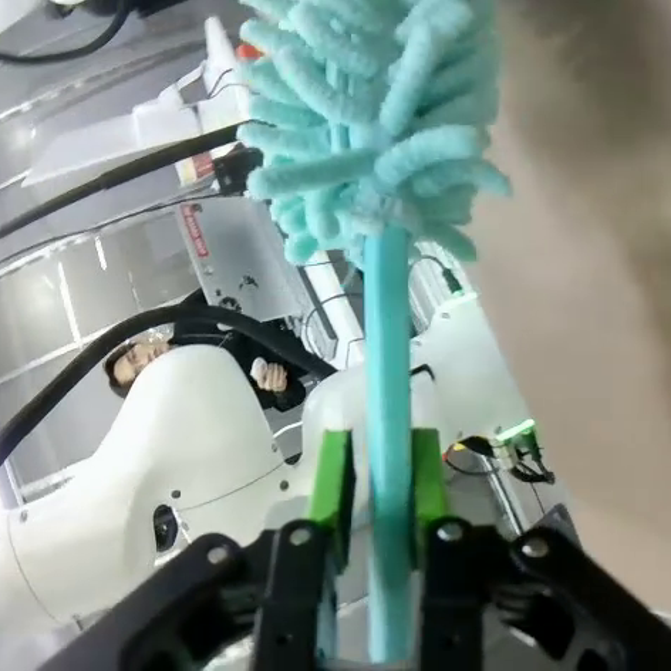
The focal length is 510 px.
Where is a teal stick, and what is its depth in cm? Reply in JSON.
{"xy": [384, 344], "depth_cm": 11.5}
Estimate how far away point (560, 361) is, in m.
0.27
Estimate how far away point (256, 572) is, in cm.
9.7
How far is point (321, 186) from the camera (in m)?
0.11
